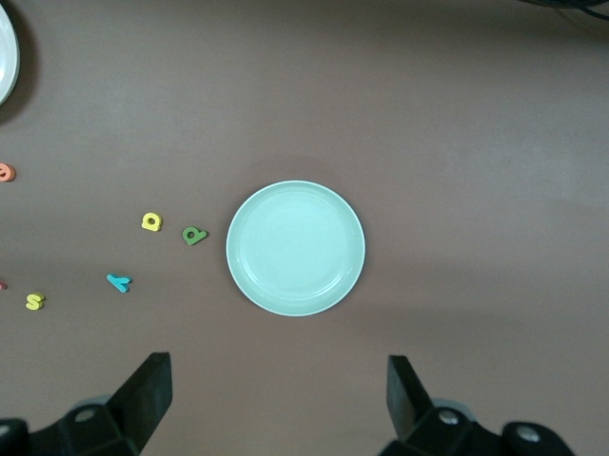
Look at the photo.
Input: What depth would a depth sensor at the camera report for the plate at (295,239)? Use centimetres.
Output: Somewhere near 55.0 centimetres.
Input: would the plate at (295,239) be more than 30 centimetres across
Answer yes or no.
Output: no
